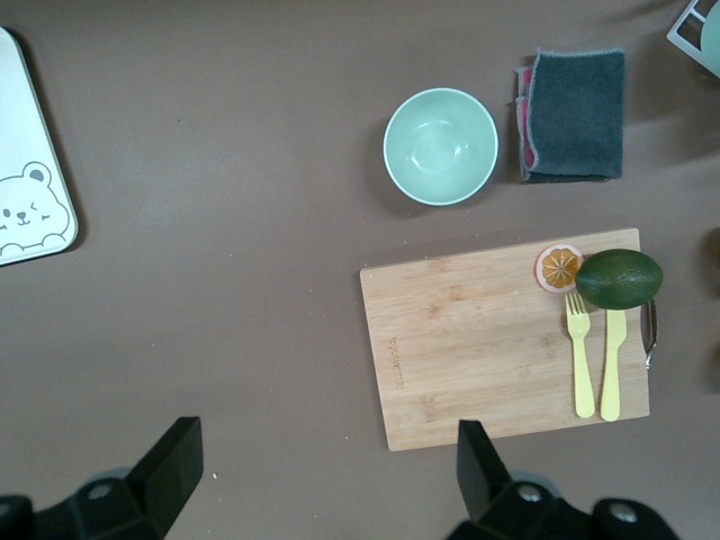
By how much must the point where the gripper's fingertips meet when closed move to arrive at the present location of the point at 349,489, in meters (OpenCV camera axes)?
(-0.007, 0.232, 0.415)

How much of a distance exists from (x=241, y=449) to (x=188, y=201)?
12.93 inches

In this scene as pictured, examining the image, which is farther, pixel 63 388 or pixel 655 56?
pixel 63 388

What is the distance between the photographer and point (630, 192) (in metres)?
0.506

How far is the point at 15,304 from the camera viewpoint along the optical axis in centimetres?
55.5

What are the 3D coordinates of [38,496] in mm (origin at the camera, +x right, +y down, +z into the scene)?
(-446, 310, 595)

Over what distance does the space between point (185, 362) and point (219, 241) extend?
16.6 centimetres

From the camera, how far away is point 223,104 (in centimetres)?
50.6

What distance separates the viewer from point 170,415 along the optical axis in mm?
571

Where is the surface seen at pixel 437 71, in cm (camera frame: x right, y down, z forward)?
(8.4, -22.8, 49.3)

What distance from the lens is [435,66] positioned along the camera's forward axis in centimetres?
49.2

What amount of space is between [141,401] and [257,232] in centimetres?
27.6

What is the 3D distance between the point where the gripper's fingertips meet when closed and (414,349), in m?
0.375

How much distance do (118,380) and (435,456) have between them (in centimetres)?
42.7

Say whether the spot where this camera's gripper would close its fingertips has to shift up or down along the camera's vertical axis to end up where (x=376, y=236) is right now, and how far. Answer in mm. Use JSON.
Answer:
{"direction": "up", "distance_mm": 102}

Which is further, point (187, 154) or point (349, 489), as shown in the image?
point (349, 489)

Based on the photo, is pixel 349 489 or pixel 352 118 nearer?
pixel 352 118

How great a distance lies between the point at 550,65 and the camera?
0.473 meters

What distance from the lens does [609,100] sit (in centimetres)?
47.6

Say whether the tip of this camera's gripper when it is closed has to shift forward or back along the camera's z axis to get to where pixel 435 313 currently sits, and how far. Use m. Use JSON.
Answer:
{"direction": "forward", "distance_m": 0.358}

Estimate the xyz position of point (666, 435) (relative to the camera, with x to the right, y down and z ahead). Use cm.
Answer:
(38.8, 21.0, 55.1)

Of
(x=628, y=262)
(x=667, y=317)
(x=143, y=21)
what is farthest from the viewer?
(x=667, y=317)

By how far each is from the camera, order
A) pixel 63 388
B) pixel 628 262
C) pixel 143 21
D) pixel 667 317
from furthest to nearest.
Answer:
pixel 63 388 > pixel 667 317 > pixel 143 21 > pixel 628 262

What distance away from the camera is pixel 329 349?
0.549 metres

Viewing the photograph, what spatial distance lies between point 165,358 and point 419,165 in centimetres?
39.9

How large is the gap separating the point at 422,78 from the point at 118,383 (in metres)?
0.539

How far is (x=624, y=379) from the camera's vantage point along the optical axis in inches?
20.75
